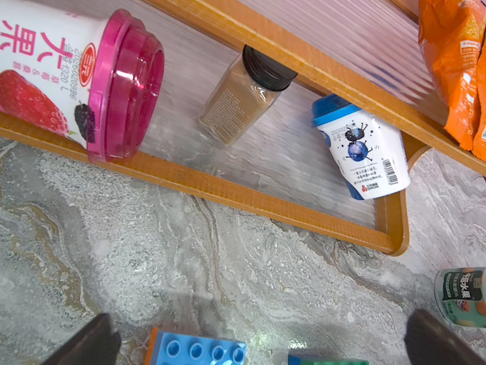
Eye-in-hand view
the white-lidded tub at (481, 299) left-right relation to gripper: Right
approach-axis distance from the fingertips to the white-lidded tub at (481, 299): 18.2 cm
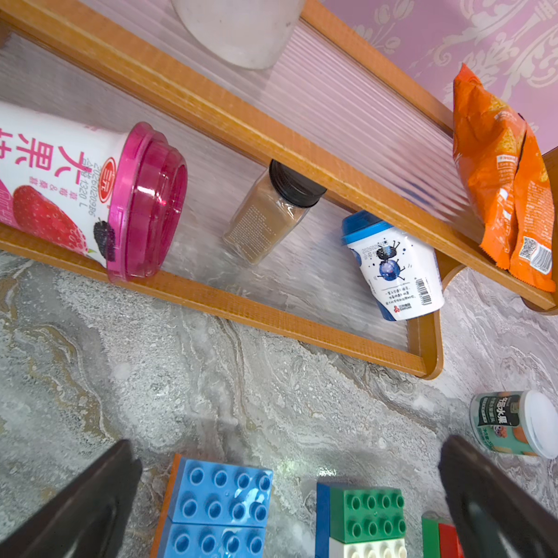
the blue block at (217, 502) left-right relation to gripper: Left
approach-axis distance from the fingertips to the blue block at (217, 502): 5.4 cm
